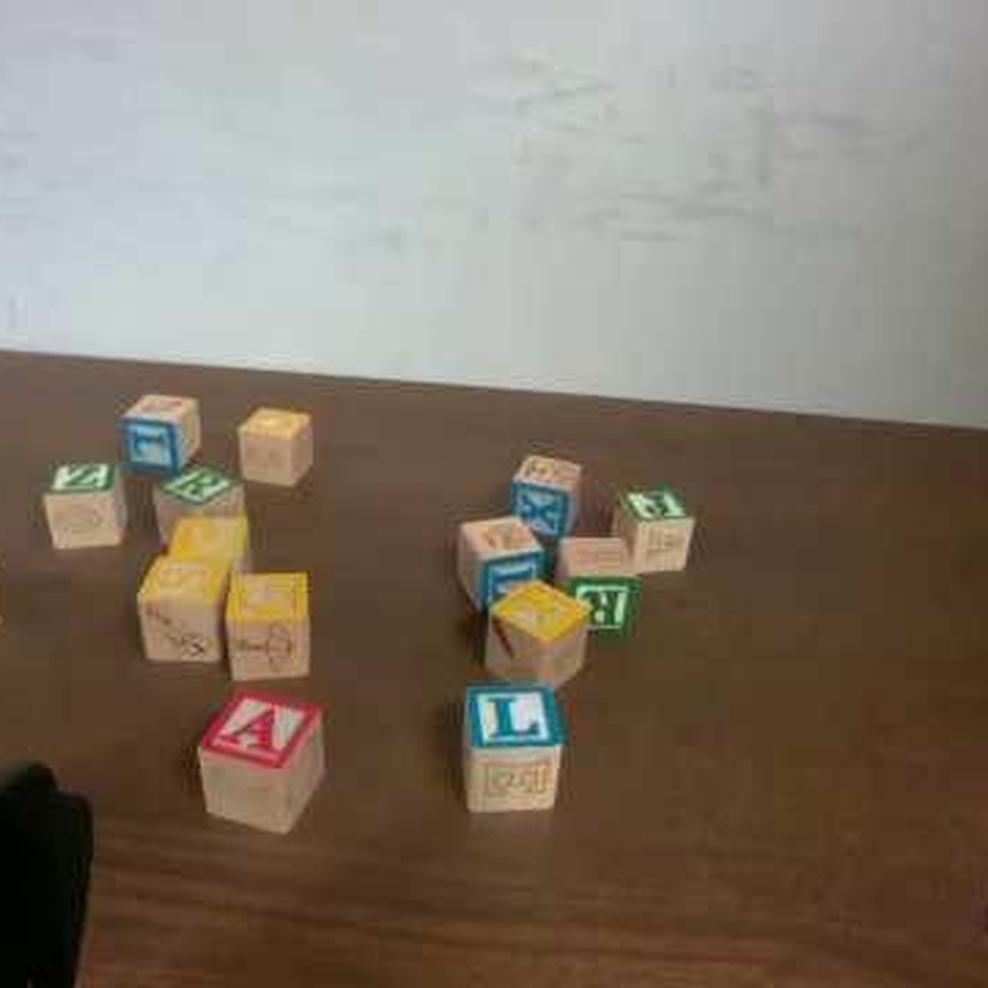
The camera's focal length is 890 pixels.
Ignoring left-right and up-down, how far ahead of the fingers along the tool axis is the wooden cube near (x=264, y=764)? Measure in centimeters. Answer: roughly 14.5 centimeters
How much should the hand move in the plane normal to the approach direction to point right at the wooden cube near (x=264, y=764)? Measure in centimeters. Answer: left by 7.5 centimeters; down by 12.2 centimeters
